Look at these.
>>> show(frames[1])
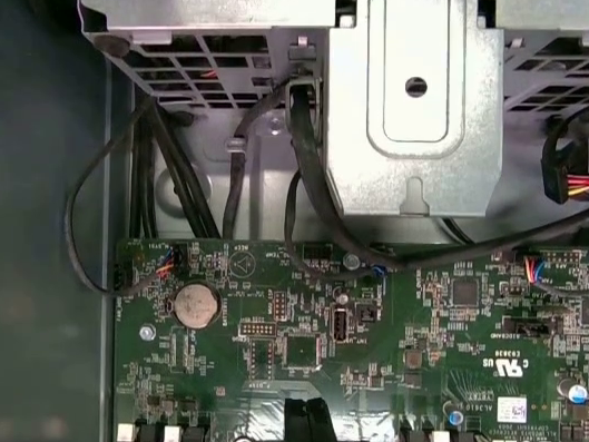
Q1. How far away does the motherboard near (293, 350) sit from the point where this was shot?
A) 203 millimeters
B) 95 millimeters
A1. A)

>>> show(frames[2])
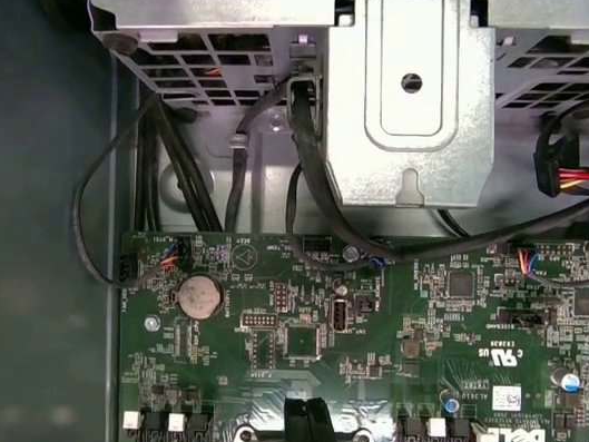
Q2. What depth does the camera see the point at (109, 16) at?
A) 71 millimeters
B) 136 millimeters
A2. B)

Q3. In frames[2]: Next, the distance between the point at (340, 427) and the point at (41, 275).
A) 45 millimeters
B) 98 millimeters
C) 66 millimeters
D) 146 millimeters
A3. D)

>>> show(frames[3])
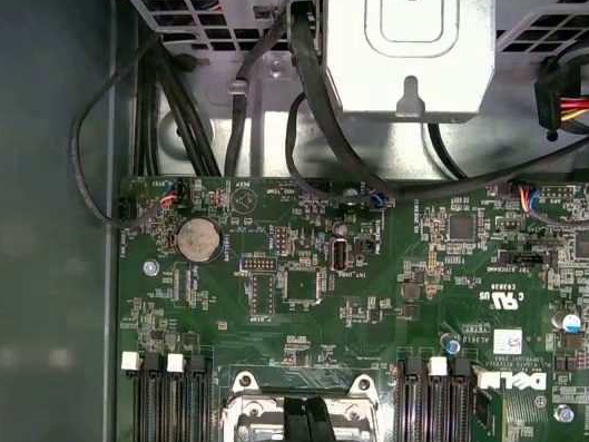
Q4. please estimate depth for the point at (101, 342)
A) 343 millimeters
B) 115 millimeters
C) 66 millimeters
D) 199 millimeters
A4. D)

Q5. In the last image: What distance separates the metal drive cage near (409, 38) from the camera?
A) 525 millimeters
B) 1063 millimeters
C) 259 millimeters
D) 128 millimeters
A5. D)

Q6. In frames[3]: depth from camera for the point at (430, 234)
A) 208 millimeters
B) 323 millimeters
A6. A)

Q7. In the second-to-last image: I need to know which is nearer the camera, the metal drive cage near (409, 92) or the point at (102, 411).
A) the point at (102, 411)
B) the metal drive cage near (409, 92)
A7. B)

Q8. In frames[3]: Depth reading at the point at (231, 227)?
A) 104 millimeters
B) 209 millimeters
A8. B)

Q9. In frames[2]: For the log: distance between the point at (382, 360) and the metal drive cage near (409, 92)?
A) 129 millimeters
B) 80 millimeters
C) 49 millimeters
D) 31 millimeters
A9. A)

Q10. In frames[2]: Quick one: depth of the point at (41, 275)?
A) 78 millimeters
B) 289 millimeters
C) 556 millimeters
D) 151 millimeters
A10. D)

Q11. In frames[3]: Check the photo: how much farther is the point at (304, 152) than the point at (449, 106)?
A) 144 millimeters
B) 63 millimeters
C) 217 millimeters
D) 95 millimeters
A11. D)

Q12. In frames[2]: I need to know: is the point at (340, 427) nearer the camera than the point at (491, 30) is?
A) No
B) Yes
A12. A)

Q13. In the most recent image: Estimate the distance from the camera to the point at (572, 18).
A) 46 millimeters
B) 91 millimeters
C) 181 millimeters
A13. C)

